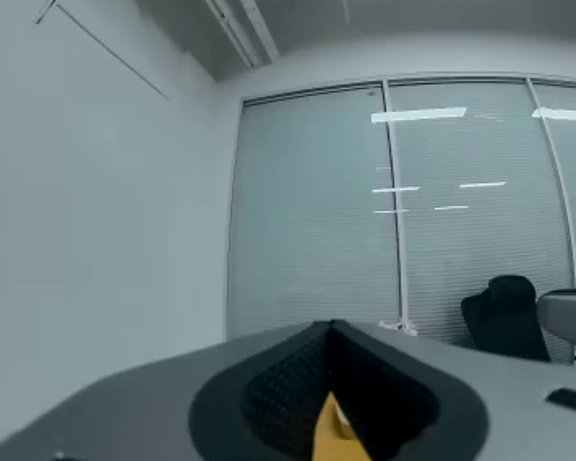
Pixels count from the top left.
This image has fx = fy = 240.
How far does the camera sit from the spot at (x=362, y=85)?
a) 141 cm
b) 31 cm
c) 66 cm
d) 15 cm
a

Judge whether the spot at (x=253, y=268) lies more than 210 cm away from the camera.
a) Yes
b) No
b

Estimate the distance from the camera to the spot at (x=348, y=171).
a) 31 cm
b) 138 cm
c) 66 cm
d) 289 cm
b

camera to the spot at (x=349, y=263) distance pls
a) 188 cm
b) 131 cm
b

